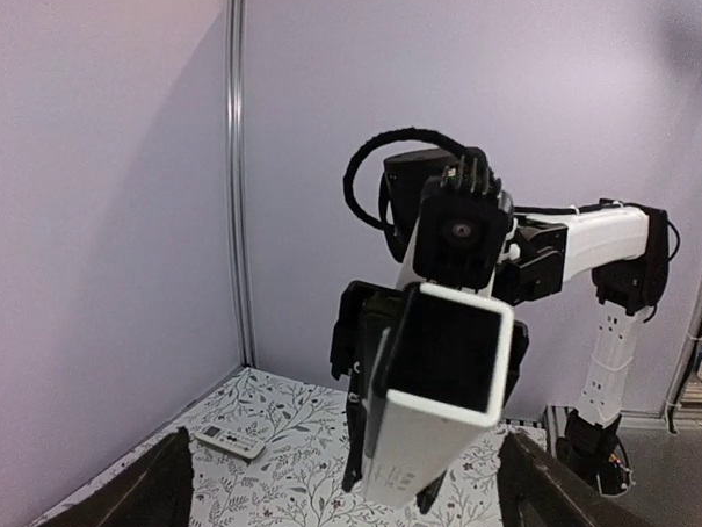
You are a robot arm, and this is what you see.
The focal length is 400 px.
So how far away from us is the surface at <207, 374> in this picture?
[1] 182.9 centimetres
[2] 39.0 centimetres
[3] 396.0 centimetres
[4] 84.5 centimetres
[4]
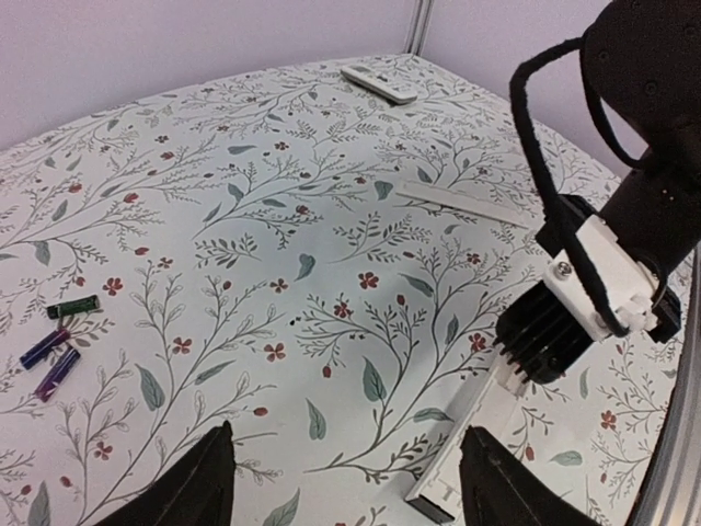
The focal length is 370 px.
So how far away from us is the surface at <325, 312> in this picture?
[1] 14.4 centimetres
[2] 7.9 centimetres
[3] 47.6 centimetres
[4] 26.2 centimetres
[4]
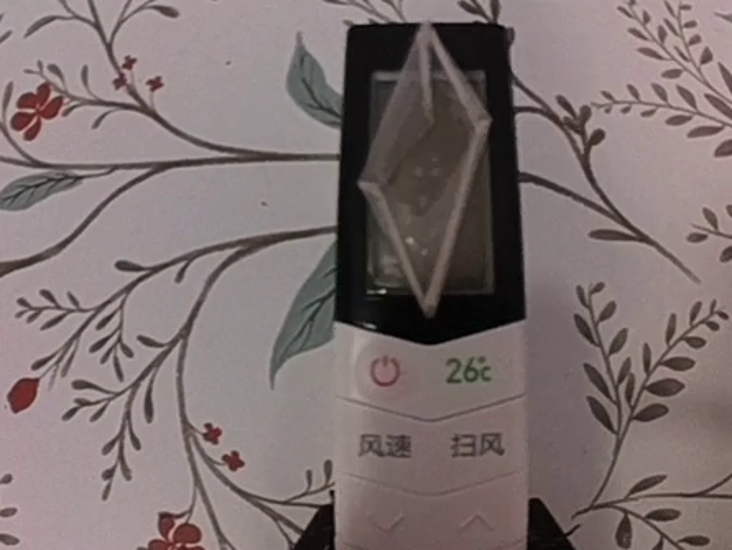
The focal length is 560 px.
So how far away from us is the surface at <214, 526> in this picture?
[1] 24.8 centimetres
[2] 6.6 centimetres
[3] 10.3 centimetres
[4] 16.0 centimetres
[3]
